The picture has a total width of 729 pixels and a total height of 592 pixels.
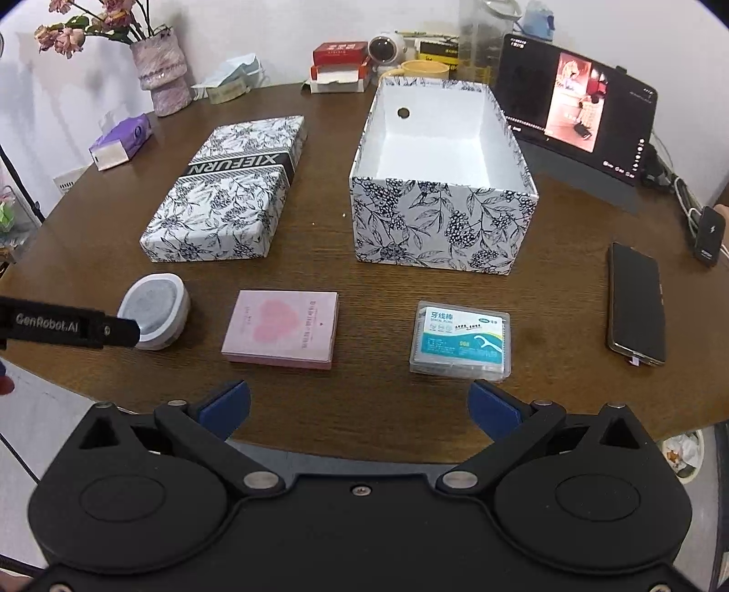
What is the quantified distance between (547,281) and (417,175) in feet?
0.686

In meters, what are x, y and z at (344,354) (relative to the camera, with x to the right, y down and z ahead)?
(-0.014, 0.045, 0.278)

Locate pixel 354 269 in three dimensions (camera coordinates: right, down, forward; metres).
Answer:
(-0.006, -0.029, 0.329)

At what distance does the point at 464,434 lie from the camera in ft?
0.765

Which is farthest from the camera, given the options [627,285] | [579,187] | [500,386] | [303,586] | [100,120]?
[100,120]

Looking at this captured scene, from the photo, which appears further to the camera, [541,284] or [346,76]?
[346,76]

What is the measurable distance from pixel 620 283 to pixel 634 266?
45mm

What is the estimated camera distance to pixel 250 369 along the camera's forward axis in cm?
27.3

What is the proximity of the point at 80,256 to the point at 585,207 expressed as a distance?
73.3cm

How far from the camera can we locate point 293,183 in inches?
16.62

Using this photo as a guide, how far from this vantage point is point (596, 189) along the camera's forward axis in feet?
1.321

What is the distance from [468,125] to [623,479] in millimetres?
506

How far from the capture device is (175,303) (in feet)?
0.934

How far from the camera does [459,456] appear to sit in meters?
0.224

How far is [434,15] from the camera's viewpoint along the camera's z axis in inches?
20.25

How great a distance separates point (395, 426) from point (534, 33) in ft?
2.426

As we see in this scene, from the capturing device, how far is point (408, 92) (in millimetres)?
420

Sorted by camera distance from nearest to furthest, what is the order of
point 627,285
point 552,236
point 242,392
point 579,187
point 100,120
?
point 242,392 < point 627,285 < point 552,236 < point 579,187 < point 100,120

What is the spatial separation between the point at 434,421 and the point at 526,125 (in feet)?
1.602

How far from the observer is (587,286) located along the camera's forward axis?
304mm

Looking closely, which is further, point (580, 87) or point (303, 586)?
point (580, 87)

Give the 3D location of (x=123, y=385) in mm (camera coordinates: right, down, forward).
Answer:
(-232, 84, 266)
